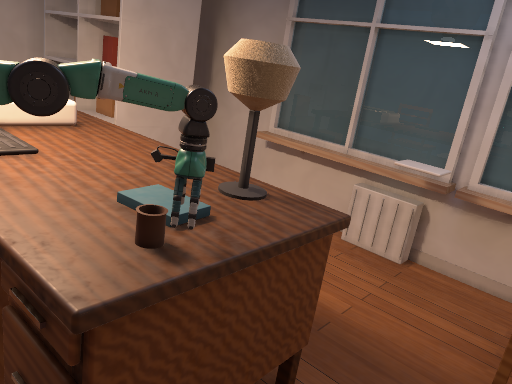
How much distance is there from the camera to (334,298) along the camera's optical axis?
2.39m

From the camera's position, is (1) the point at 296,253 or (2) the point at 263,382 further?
(2) the point at 263,382

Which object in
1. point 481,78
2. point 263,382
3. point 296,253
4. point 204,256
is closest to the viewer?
point 204,256

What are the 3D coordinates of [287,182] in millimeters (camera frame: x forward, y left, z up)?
(3743, -285, 86)

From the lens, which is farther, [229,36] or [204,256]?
[229,36]

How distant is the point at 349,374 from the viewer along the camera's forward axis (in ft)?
5.89

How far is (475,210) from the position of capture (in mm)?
2758

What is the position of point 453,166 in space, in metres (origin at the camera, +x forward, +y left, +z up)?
(2.737, -1.305, 0.169)

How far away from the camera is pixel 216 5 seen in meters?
4.03

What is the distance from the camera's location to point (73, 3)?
13.002ft

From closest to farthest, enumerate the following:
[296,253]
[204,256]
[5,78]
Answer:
[5,78] → [204,256] → [296,253]

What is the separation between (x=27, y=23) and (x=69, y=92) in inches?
156.51

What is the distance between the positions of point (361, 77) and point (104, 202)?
2.39m

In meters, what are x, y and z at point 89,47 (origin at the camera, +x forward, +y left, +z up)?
(3.576, 1.438, 1.248)

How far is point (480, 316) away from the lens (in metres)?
2.46

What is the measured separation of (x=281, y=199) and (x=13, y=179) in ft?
2.86

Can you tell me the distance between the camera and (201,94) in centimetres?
85.9

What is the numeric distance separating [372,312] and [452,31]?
5.979 feet

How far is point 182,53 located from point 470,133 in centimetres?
233.9

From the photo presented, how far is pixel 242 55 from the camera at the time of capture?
127.3 cm

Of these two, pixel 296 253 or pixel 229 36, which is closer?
pixel 296 253

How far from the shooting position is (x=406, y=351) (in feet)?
6.62

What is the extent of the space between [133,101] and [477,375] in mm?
1977
